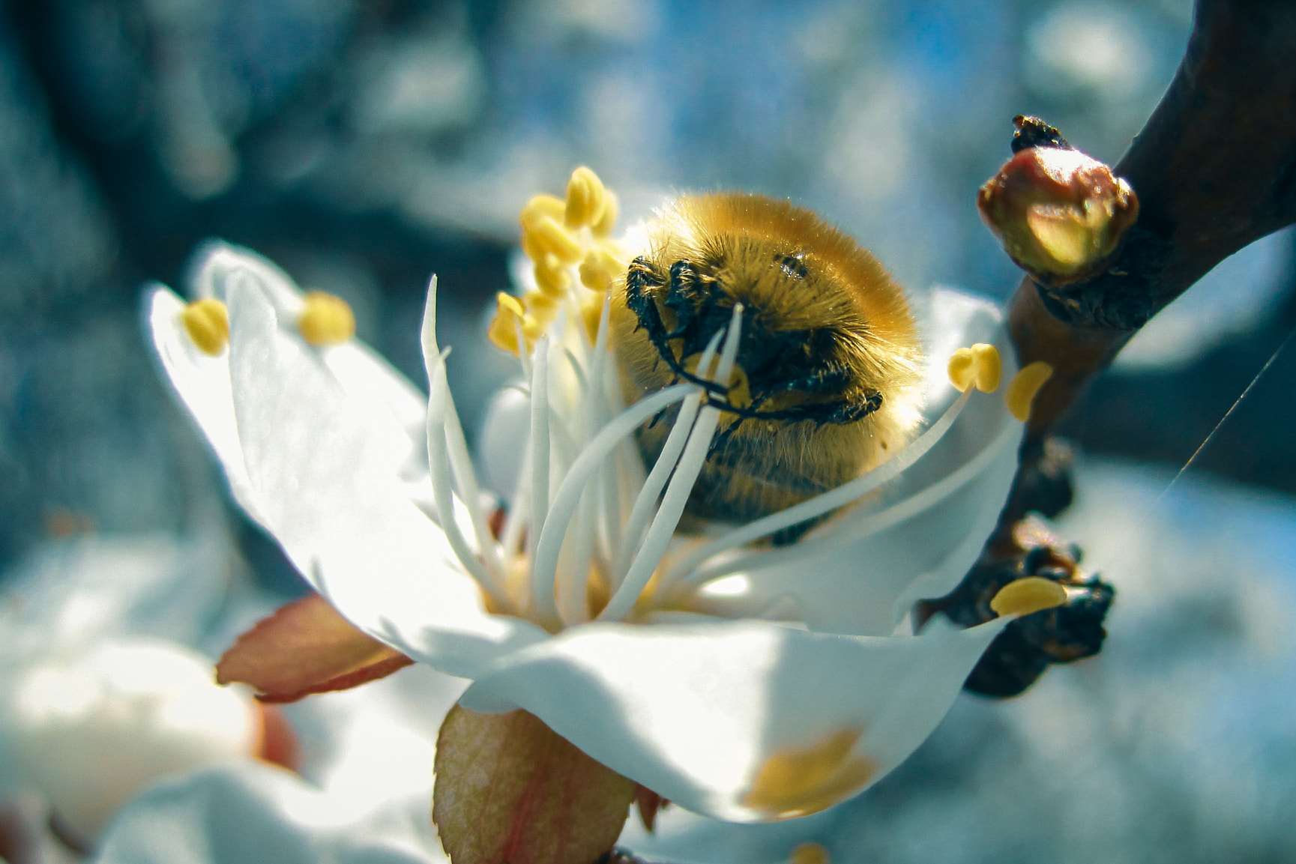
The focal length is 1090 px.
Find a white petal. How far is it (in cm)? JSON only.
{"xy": [737, 701], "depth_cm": 3.0}
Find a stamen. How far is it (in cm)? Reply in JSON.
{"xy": [445, 458], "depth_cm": 4.0}
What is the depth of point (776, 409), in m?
0.036
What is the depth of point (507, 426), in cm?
5.3
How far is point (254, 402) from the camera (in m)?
0.033
